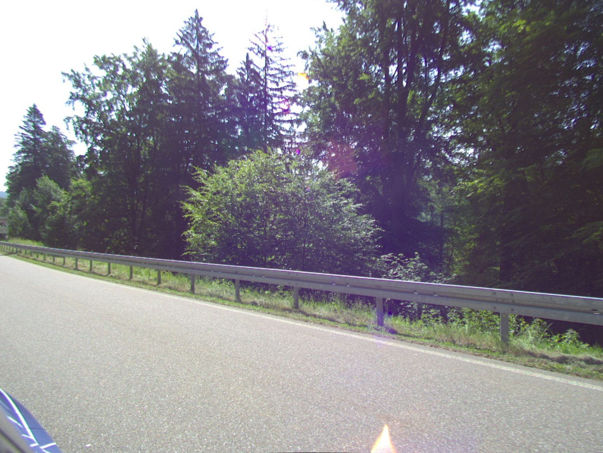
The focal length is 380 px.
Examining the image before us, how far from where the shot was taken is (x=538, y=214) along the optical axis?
1442 cm

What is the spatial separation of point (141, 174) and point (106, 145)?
5475mm

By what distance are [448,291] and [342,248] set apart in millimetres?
4657

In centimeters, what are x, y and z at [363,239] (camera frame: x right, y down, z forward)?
(277, 56, 1669)

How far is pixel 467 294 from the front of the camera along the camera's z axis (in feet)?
46.7

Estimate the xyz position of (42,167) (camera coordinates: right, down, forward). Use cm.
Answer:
(-5319, -1181, 7942)

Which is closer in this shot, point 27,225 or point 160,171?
point 160,171

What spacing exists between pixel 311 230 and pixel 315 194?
5.45 ft

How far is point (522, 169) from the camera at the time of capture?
1296cm

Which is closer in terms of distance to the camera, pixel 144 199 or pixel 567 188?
pixel 567 188

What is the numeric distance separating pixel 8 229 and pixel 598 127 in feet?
208

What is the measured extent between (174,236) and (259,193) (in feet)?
101

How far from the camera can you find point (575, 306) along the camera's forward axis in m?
11.7

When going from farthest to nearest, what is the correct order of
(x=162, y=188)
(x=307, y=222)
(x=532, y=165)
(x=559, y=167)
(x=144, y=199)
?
(x=144, y=199) → (x=162, y=188) → (x=307, y=222) → (x=532, y=165) → (x=559, y=167)

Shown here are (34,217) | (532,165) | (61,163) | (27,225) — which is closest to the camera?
(532,165)

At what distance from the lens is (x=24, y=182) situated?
7668 centimetres

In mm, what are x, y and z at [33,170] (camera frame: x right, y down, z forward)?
(-55312, -11332, 80053)

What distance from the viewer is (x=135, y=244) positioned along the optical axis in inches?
1911

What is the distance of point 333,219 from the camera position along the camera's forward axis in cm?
1651

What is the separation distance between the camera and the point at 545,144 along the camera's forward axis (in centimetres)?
1367

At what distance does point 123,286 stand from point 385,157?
18.1m

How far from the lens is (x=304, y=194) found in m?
17.4

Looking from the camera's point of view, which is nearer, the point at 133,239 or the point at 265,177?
the point at 265,177
